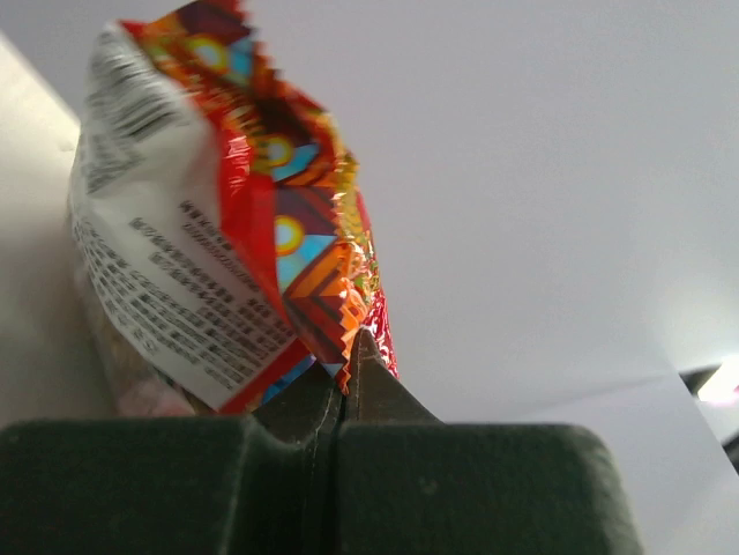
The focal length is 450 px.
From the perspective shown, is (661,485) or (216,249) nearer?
(216,249)

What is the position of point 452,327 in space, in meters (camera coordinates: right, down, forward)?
(0.107, 0.060, 0.608)

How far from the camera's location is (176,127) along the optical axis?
103 mm

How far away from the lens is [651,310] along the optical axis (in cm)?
67.5

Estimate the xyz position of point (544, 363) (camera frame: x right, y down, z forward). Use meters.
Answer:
(0.279, 0.131, 0.731)

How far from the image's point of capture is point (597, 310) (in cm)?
64.8

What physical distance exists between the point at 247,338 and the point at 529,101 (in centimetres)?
36.1

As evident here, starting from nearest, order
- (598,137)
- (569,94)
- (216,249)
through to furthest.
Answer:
(216,249), (569,94), (598,137)

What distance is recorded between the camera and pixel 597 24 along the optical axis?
344mm

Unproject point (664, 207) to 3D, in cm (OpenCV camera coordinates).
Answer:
(33.3, -8.6, 51.1)

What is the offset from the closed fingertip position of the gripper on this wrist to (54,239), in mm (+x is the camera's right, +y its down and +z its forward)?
(-133, -38, 47)

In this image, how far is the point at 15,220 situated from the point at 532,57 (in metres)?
0.360

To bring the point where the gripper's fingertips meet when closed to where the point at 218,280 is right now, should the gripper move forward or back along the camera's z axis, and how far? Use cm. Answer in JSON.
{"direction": "back", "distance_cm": 3.5}

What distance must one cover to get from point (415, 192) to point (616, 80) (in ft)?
0.644

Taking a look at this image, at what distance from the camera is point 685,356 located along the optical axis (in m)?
0.793

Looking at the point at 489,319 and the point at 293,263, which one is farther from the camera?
the point at 489,319

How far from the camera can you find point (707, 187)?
1.620 ft

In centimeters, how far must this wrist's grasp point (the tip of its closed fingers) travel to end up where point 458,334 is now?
49.3

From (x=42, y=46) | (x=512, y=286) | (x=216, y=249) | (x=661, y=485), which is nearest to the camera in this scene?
(x=216, y=249)

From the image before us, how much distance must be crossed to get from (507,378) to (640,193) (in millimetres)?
366

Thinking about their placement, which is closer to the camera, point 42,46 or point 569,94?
point 42,46

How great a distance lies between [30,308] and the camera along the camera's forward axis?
0.174m

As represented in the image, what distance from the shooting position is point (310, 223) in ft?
0.322

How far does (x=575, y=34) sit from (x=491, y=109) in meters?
0.081

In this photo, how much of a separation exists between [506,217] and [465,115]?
139 mm

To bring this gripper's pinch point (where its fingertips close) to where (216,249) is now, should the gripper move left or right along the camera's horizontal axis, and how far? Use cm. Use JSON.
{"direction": "left", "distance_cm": 3.2}

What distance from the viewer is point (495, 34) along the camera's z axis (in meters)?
0.339
